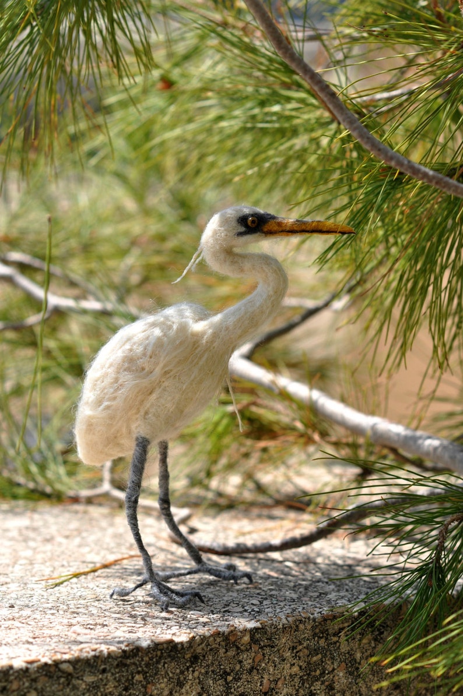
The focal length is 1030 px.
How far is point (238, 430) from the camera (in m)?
0.886
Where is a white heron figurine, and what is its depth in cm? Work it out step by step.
Position in the image: (181, 375)
Edge pixels: (111, 596), (250, 209)
Size in the image = √((250 - 111)² + (596 - 209)²) = 411 px
Real size ≈ 24.0 cm
Distance from the camera = focal length · real size / size in the image = 1030 · 24.0 / 411 = 60.1 cm
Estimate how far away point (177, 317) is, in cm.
60.6
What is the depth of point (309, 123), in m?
0.735
